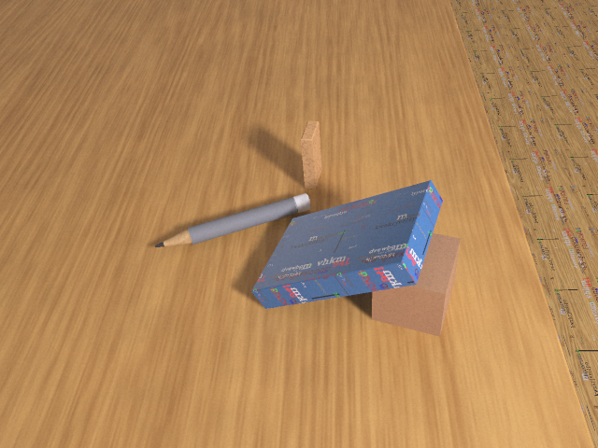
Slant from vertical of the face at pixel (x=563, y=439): 90°
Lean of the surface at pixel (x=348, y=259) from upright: 60°
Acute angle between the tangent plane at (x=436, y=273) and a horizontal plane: 0°
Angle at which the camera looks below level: 42°
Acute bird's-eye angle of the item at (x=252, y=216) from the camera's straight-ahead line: 74°
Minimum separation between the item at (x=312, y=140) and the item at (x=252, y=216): 1.8 centimeters
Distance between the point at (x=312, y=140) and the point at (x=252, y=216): 7.5 centimeters
